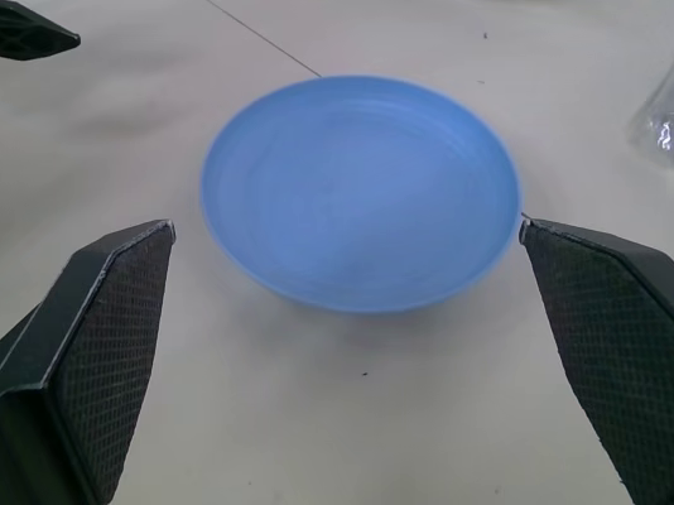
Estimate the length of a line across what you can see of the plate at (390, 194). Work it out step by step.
Actual size: about 19.3 cm
Opposite edges: (202, 194), (519, 194)
Size in the image = 519 - 202 = 317 px
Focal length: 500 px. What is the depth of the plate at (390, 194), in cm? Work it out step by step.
Distance from the camera = focal length * actual size / size in the image = 500 * 19.3 / 317 = 30.4 cm
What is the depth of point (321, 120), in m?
0.37
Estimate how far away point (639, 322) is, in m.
0.07
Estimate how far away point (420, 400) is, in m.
0.24
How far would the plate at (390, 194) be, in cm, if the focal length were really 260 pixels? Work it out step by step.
Distance from the camera = focal length * actual size / size in the image = 260 * 19.3 / 317 = 15.8 cm
